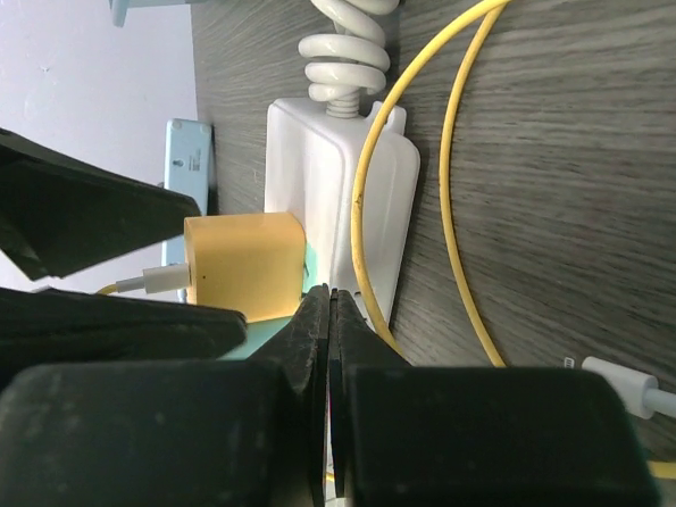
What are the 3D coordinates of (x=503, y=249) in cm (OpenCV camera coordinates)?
(4.7, -0.1, 12.5)

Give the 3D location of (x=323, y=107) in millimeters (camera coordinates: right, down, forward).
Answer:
(-6, -58, 177)

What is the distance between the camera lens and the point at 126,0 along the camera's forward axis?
10.08 inches

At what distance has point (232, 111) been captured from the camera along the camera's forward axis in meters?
0.384

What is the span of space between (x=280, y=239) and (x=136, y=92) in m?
0.492

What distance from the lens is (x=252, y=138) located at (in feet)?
1.102

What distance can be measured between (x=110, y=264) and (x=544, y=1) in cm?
61.9

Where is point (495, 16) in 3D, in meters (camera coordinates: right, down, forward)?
(0.042, -0.062, 0.115)

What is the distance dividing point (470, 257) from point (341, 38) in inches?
3.30

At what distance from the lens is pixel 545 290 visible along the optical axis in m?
0.114

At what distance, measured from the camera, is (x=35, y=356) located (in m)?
0.117

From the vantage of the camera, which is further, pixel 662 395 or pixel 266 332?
pixel 266 332

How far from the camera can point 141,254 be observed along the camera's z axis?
0.617 m

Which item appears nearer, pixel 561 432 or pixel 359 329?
pixel 561 432

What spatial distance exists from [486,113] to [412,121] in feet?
0.116

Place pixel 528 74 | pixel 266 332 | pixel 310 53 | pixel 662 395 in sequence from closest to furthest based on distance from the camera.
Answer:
pixel 662 395, pixel 528 74, pixel 310 53, pixel 266 332

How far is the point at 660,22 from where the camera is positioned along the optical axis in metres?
0.083

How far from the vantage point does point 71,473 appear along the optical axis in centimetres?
2.9

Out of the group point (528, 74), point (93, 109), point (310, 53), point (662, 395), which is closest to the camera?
point (662, 395)

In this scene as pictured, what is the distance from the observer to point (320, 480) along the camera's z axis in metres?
0.079

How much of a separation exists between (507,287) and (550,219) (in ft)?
0.079

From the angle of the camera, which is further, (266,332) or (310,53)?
(266,332)

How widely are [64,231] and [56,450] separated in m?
0.178
